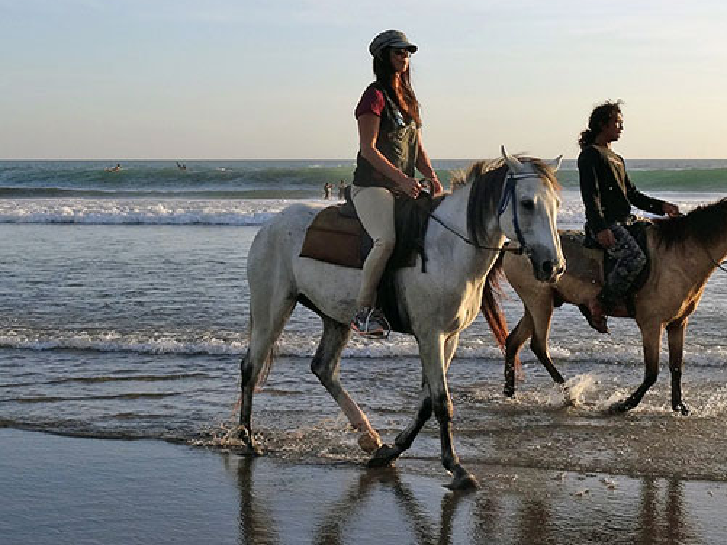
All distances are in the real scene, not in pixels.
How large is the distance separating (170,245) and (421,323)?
17.8 metres

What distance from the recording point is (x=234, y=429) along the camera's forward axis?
7.68 metres

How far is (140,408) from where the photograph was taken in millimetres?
8474

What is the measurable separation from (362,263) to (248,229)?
75.2 feet

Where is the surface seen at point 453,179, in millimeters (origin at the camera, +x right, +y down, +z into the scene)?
(518, -536, 6459)

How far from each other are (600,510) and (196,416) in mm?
3439

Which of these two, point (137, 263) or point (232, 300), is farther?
point (137, 263)

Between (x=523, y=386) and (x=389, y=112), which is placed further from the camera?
(x=523, y=386)

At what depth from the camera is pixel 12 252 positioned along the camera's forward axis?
21.8m

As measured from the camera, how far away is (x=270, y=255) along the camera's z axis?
738cm

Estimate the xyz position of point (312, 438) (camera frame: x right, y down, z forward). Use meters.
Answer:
(-0.34, 1.12, 7.56)

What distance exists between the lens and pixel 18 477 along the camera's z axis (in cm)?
646

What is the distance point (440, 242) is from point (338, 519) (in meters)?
1.68

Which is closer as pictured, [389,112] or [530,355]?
[389,112]

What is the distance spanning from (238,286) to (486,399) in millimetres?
7742

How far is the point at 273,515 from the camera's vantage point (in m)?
5.80

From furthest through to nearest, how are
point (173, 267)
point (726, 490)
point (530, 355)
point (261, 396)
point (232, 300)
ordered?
point (173, 267) → point (232, 300) → point (530, 355) → point (261, 396) → point (726, 490)

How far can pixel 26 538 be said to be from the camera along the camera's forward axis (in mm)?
5340

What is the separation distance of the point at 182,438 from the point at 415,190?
2.41 m

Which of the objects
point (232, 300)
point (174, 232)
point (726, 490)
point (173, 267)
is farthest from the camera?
point (174, 232)

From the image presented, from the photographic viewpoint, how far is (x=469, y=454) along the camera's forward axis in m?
7.04

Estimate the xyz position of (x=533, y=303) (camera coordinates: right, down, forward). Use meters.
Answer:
(1.42, 0.26, 9.29)

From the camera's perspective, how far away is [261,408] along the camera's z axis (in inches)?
338
